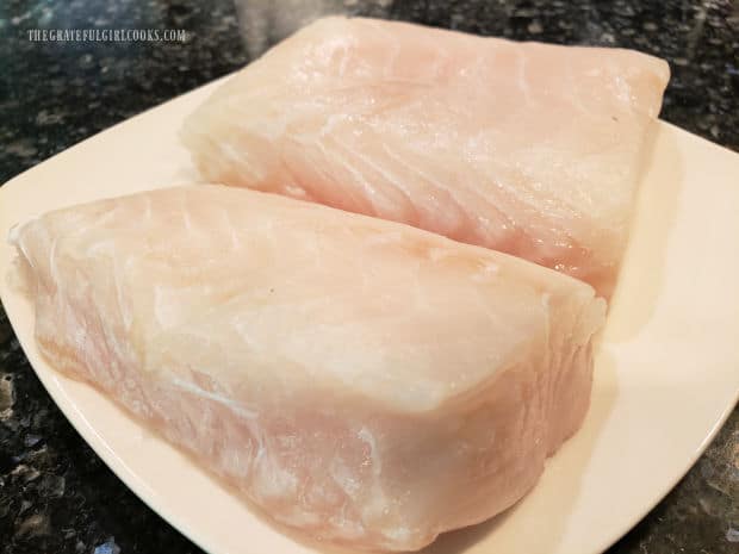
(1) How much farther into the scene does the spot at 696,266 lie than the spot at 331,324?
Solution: 4.2 cm
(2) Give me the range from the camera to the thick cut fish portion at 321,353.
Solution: 20.2 cm
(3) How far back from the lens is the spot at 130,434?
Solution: 22.0 cm
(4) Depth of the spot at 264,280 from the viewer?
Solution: 21.7 cm
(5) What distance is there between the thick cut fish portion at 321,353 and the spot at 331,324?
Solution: 0.7 cm
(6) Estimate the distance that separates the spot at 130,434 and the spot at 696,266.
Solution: 14.0 cm
